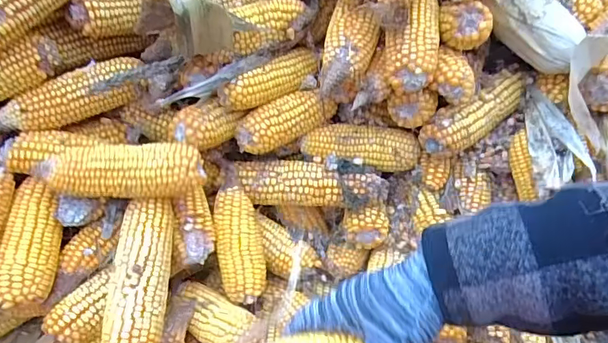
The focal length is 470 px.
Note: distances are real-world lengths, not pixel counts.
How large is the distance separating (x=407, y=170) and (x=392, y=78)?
129mm

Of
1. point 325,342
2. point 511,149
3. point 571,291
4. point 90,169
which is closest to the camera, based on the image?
point 571,291

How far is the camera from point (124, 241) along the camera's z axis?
0.464 meters

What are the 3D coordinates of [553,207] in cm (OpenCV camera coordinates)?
(16.6, 2.4, 31.2)

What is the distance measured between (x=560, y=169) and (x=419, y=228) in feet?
0.539

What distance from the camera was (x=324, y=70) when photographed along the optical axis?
49.8 cm

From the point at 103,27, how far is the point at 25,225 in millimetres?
216

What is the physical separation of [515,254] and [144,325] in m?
0.326

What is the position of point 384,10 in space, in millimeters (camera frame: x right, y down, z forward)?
(78, -157, 457)

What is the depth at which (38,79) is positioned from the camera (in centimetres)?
47.2

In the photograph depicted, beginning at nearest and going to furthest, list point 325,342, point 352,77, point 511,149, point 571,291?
point 571,291 → point 325,342 → point 352,77 → point 511,149

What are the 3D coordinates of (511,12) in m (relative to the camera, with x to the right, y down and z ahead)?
(0.226, -0.173, 0.511)

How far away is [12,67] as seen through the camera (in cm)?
45.2

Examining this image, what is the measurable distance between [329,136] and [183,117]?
0.168 meters

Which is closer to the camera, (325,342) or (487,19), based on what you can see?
(325,342)

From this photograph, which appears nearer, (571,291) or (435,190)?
(571,291)

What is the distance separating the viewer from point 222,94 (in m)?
0.509

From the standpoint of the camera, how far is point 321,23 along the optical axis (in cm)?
57.7

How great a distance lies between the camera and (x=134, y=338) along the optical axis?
16.75 inches

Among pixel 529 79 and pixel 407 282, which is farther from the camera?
pixel 529 79

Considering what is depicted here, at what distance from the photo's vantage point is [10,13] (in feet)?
1.403

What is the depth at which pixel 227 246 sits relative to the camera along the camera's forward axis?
1.707 feet

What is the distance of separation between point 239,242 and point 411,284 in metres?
0.252
